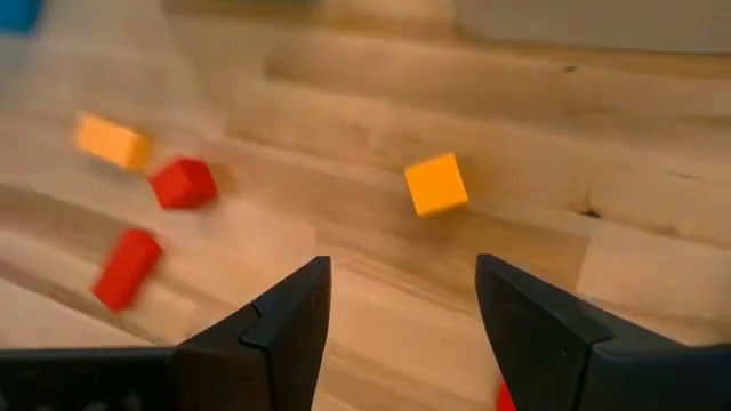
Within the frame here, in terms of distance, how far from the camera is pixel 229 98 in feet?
0.954

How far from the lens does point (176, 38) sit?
0.307 meters

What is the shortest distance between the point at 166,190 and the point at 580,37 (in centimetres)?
29.5

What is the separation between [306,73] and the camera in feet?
0.902

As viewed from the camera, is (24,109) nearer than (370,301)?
No

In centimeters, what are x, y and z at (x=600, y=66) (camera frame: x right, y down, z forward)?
(13.9, -8.6, 22.4)

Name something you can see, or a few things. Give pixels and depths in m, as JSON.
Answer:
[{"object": "orange cube", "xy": [435, 186], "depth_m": 0.215}]

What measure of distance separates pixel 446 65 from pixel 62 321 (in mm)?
383

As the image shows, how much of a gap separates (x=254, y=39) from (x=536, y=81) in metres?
0.210

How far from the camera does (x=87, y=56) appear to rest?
33.0 centimetres

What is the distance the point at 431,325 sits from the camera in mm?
241

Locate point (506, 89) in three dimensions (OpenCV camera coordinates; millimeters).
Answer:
(86, -76, 238)

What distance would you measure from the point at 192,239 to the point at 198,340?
0.257 metres

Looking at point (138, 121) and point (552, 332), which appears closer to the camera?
point (552, 332)

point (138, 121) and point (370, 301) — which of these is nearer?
point (370, 301)

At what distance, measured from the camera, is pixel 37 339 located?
32.7 centimetres

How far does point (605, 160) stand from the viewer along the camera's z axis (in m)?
0.220

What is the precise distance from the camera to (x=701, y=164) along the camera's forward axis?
0.681 feet
